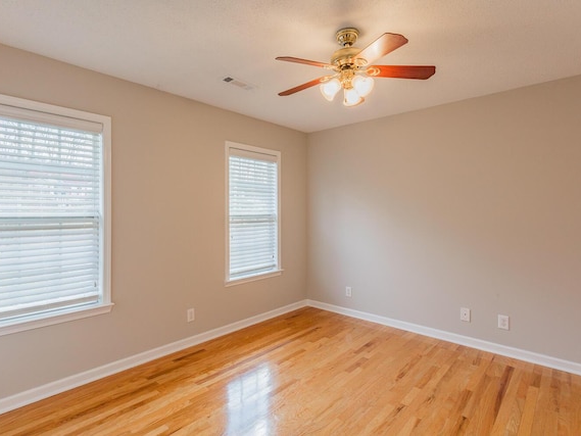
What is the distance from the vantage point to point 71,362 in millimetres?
2422

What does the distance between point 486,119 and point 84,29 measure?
3437mm

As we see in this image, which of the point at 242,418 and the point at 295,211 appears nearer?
the point at 242,418

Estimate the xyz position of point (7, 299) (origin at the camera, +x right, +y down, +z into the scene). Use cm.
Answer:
(-195, 56, 215)

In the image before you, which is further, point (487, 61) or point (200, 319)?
point (200, 319)

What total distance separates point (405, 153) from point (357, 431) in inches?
111

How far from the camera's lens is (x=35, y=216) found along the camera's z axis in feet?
7.39

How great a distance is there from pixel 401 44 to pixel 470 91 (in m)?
1.84

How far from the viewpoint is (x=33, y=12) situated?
5.95 ft

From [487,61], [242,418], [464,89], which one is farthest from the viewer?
[464,89]

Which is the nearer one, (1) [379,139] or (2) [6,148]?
(2) [6,148]

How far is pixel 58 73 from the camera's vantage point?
236 cm

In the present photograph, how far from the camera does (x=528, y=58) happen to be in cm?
246

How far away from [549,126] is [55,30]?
12.7ft

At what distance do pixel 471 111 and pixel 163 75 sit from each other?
2.94 m

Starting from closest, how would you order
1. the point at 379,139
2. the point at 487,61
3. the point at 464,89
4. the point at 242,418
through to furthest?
the point at 242,418
the point at 487,61
the point at 464,89
the point at 379,139

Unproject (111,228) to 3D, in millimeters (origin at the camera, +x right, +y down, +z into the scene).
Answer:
(-1495, 85, 2639)

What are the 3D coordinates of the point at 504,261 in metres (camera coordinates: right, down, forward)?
(2.03, 0.42, 3.13)

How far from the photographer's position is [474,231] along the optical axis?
3.30m

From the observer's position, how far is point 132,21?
192 centimetres

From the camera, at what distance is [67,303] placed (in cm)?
242

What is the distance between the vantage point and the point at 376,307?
400 cm

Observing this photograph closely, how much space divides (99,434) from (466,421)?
231 cm
